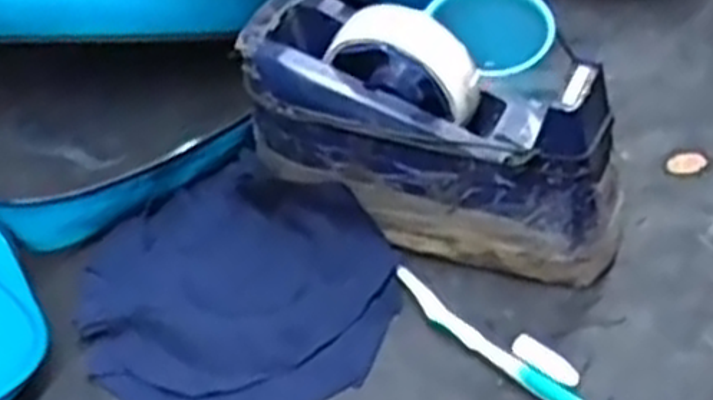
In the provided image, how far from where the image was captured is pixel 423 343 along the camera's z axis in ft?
1.756

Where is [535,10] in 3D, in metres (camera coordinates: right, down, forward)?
(0.104, -0.110, 0.590)

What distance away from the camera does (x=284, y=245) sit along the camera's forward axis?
57.9 cm

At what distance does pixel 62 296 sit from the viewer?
0.577 meters

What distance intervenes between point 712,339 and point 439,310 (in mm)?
142

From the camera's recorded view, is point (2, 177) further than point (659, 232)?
Yes

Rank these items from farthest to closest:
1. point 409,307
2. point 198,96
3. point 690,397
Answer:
point 198,96 → point 409,307 → point 690,397

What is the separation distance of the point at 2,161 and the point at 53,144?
0.034 meters

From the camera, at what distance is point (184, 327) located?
21.57 inches

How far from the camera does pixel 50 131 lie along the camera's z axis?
0.672 meters

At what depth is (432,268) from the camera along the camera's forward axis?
56.3cm

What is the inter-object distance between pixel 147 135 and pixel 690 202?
0.340 m

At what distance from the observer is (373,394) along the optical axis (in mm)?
511

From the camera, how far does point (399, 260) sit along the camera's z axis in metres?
0.561

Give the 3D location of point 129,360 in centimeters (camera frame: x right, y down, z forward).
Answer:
(-11.9, 8.5, 54.3)

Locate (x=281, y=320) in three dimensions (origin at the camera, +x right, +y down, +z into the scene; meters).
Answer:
(-0.040, 0.064, 0.545)

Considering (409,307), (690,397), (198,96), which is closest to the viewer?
(690,397)

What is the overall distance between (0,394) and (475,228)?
0.256 m

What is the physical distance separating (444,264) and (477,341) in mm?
59

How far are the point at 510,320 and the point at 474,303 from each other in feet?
0.072

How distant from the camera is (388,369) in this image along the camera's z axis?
0.522 meters

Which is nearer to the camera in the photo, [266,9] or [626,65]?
[266,9]

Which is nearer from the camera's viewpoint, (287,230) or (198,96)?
(287,230)
